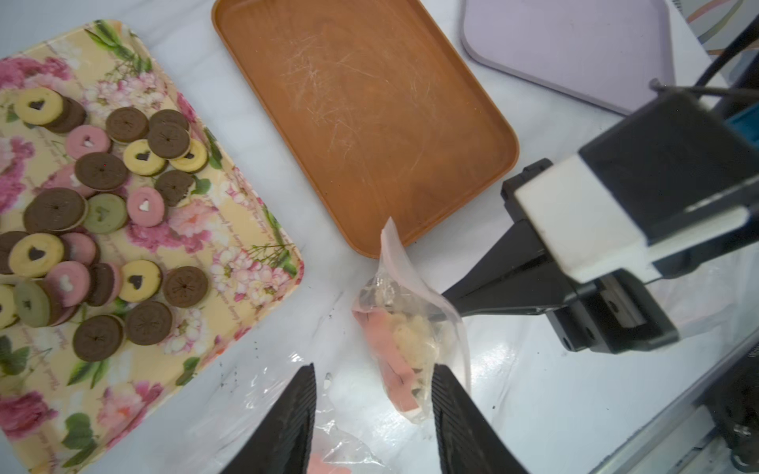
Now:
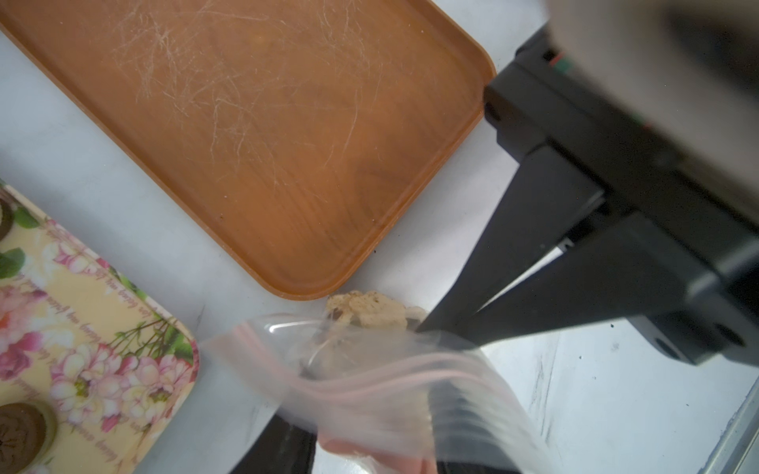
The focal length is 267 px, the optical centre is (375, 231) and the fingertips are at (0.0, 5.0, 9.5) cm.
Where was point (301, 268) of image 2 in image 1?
[368, 238]
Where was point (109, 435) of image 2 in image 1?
[237, 304]
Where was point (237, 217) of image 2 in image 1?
[336, 196]
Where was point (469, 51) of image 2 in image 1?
[505, 132]
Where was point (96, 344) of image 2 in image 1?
[240, 248]
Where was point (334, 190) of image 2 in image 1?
[398, 197]
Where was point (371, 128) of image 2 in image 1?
[429, 163]
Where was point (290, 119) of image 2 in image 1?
[379, 144]
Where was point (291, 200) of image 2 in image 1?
[370, 195]
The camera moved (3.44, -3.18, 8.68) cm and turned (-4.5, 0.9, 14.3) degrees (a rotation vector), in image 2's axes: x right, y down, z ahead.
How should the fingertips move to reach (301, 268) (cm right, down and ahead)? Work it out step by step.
Same point in image 1: (368, 238)
Lens distortion: small
Without the rotation = (368, 238) rotated by (4.5, -0.9, -14.3) degrees = (363, 219)
Parallax in x = 363 - 301 = 62 px
Pixels from centre = 363 - 375 = -12 px
Depth = (focal length * move right - pixels from centre * move ahead) / parallax = (267 * 3.44 - (-12) * 8.68) / 62 = (918.48 - (-104.16)) / 62 = 1022.64 / 62 = 16.5 cm
Right of the camera: about -4.6 cm
Down from the camera: about 2.1 cm
From the fingertips = (right, down, depth) - fingertips = (-4.6, 2.1, 16.5) - (0.0, 5.0, 9.5) = (-4.6, -2.9, 7.0) cm
Would closing now pinch that exact spot? no
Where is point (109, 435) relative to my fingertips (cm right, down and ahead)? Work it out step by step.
Same point in image 1: (237, 304)
Lens distortion: small
Without the rotation = (237, 304) rotated by (4.5, -0.9, -14.3) degrees = (254, 314)
Parallax in x = 254 - 109 = 145 px
Pixels from centre = 254 - 375 = -121 px
Depth = (focal length * move right - pixels from centre * move ahead) / parallax = (267 * 3.44 - (-121) * 8.68) / 145 = (918.48 - (-1050.28)) / 145 = 1968.76 / 145 = 13.6 cm
Right of the camera: about -13.6 cm
Down from the camera: about 9.8 cm
From the fingertips = (right, down, depth) - fingertips = (-13.6, 9.8, 13.6) - (0.0, 5.0, 9.5) = (-13.6, 4.8, 4.1) cm
Would closing now pinch that exact spot? no
